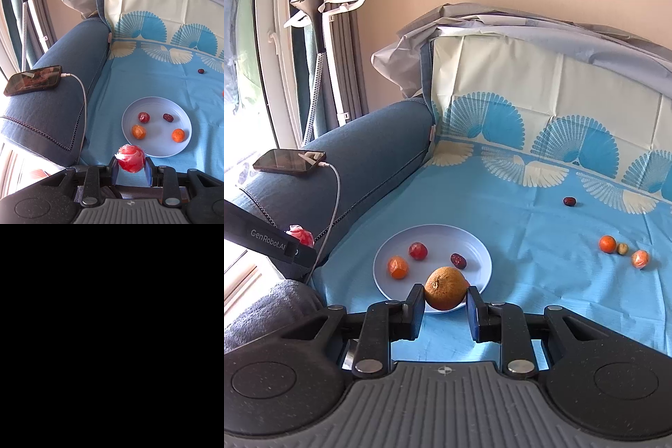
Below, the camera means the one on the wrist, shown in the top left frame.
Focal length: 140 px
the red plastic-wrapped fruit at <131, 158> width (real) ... 0.029 m
